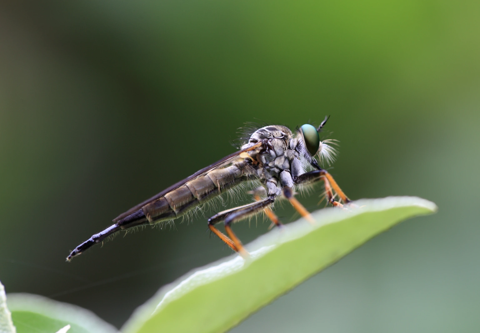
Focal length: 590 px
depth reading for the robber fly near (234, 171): 0.043 m.
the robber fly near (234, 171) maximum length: 0.021 m.
